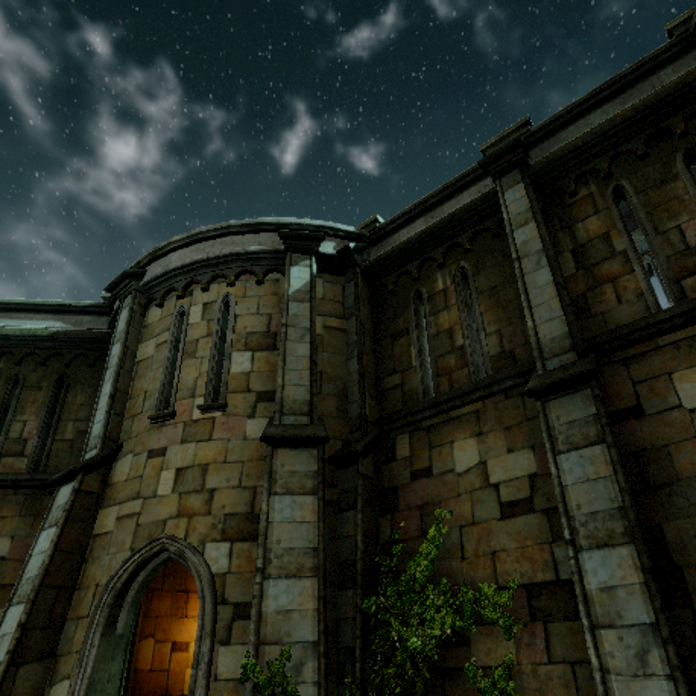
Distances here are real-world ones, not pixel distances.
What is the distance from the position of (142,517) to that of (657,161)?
31.5 ft

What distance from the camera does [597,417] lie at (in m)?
5.52

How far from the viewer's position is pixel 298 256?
1012cm

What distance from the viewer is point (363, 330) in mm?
9540

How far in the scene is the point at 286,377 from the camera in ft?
27.9

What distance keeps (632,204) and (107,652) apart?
10078 millimetres

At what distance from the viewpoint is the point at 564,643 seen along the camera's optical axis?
4973 millimetres

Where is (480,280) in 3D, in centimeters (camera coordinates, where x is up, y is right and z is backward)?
(115, 235, -855)

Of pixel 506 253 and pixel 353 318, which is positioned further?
pixel 353 318

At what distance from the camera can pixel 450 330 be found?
8.51 m

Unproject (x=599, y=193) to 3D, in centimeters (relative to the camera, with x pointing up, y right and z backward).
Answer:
(240, 398, -772)

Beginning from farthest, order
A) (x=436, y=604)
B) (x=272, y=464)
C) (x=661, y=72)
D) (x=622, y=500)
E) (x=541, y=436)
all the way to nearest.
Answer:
(x=661, y=72) → (x=272, y=464) → (x=541, y=436) → (x=436, y=604) → (x=622, y=500)

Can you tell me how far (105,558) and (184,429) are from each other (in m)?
2.34

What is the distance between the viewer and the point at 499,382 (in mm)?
7216

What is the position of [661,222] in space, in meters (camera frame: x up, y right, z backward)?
(1.75, 4.44, -6.82)

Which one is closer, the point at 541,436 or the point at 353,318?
the point at 541,436

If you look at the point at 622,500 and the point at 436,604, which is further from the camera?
the point at 436,604

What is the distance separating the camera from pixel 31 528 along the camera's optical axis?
967 centimetres

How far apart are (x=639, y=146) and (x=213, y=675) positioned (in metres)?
9.71

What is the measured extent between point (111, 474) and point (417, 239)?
7.14 metres

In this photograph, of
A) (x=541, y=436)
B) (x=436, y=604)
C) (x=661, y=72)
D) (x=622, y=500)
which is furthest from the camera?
(x=661, y=72)

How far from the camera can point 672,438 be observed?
17.6ft

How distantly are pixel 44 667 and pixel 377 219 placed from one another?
9750mm
